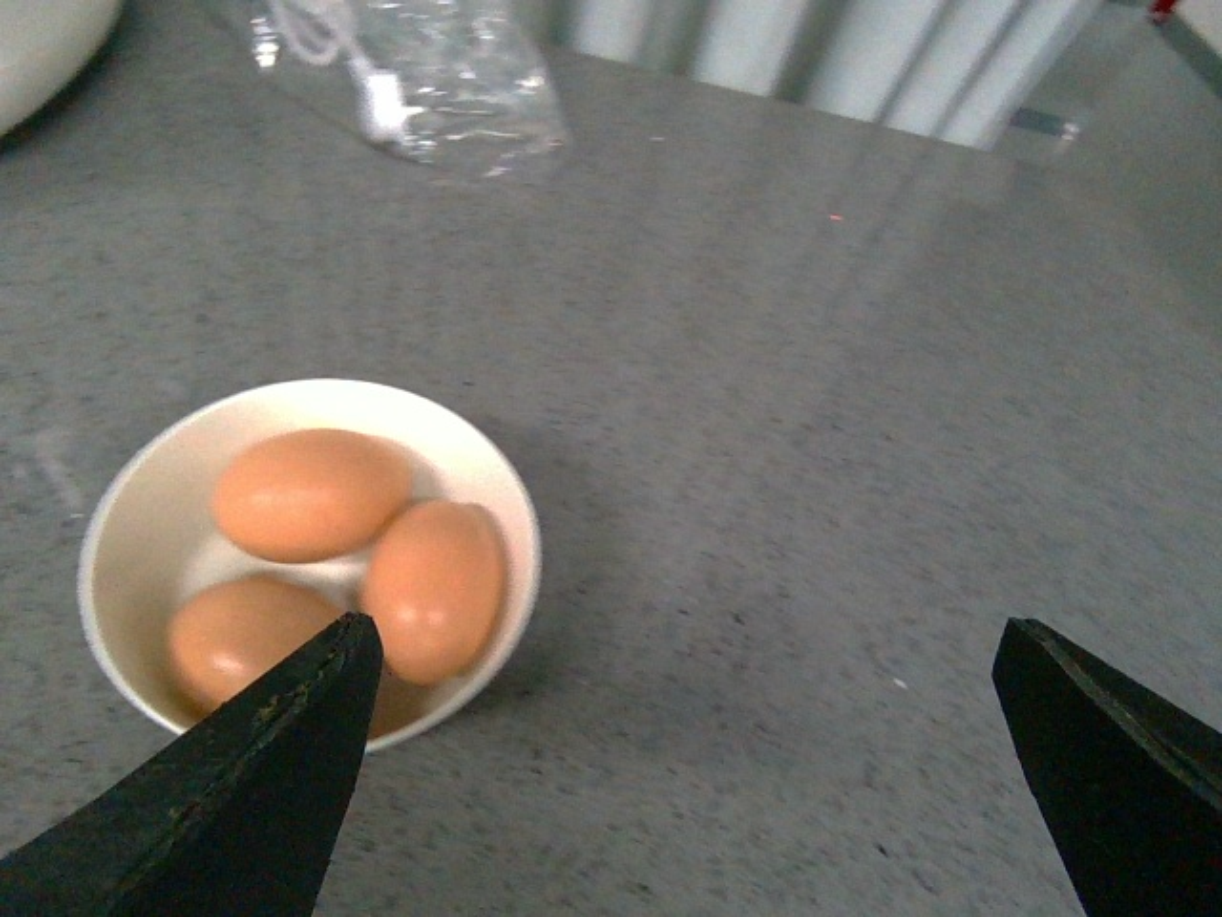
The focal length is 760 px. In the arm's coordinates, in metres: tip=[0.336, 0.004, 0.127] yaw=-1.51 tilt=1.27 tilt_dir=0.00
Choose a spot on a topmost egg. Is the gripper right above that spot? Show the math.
Topmost egg: pixel (308, 495)
Spot straight below the gripper: (530, 906)
Offset right in the picture ~ -0.079 m
Offset up in the picture ~ 0.093 m
Picture right, in the arm's axes = (cos(yaw), sin(yaw)) = (cos(-1.51), sin(-1.51)) = (0.061, -0.998)
Picture up, in the arm's axes = (-sin(yaw), cos(yaw)) = (0.998, 0.061)
Move = offset right * picture right + offset up * picture up = -0.079 * (0.061, -0.998) + 0.093 * (0.998, 0.061) = (0.088, 0.085) m
Target = tip + move = (0.336, 0.004) + (0.088, 0.085) = (0.424, 0.089) m
Distance to move = sqrt(0.088**2 + 0.085**2) = 0.122 m
Lined up (within 0.02 m)? 0.122 >= 0.02, so no
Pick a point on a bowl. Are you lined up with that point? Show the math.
Bowl: pixel (155, 549)
Spot straight below the gripper: (530, 906)
Offset right in the picture ~ -0.119 m
Offset up in the picture ~ 0.074 m
Picture right, in the arm's axes = (cos(yaw), sin(yaw)) = (cos(-1.51), sin(-1.51)) = (0.061, -0.998)
Picture up, in the arm's axes = (-sin(yaw), cos(yaw)) = (0.998, 0.061)
Move = offset right * picture right + offset up * picture up = -0.119 * (0.061, -0.998) + 0.074 * (0.998, 0.061) = (0.067, 0.123) m
Target = tip + move = (0.336, 0.004) + (0.067, 0.123) = (0.403, 0.127) m
Distance to move = sqrt(0.067**2 + 0.123**2) = 0.140 m
Lined up (within 0.02 m)? 0.140 >= 0.02, so no
